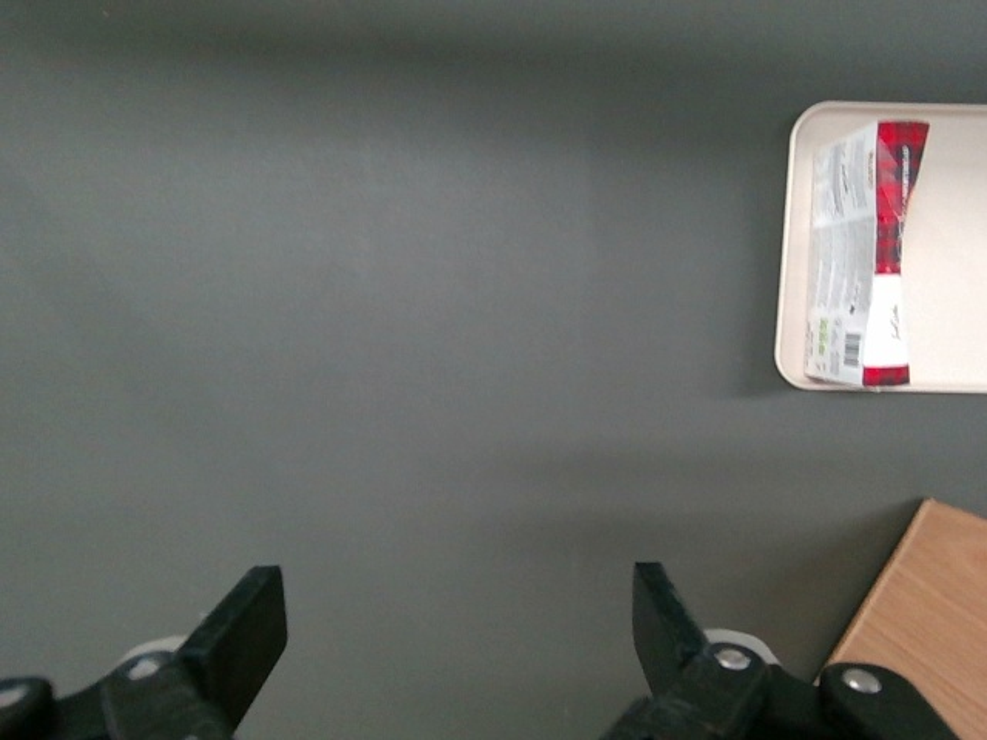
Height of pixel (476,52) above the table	0.0 centimetres
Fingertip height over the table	41.8 centimetres
